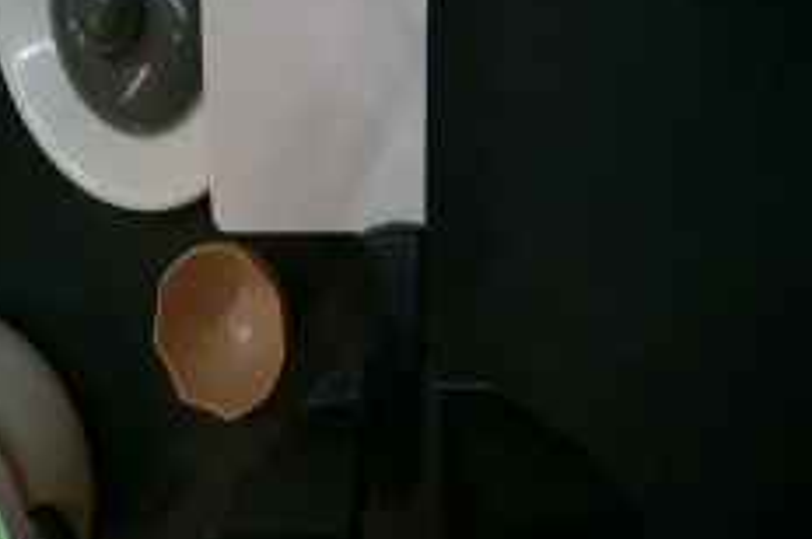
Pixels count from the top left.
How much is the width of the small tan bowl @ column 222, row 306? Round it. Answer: 4cm
